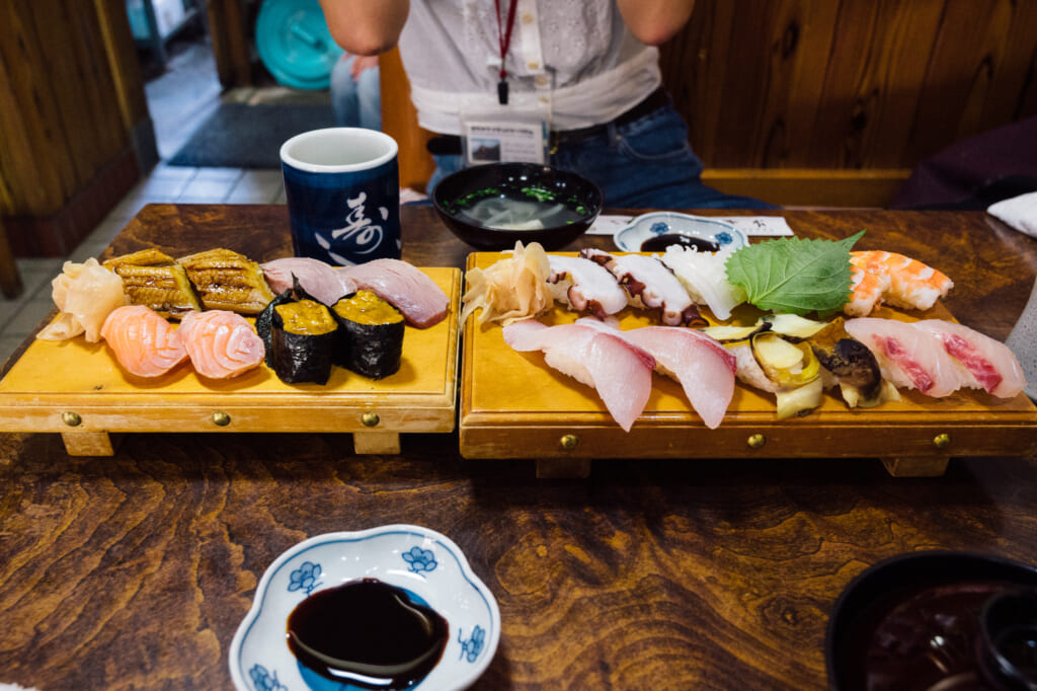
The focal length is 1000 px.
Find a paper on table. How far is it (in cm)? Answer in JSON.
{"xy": [734, 220], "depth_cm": 73.8}
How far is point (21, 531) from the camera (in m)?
0.48
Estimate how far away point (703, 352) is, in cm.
49.6
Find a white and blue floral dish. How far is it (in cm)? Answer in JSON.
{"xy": [385, 564], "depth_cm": 44.4}
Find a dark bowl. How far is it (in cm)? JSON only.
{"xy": [515, 187], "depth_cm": 67.2}
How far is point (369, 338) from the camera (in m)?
0.49
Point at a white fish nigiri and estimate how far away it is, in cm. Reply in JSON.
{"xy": [687, 364], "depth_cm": 49.6}
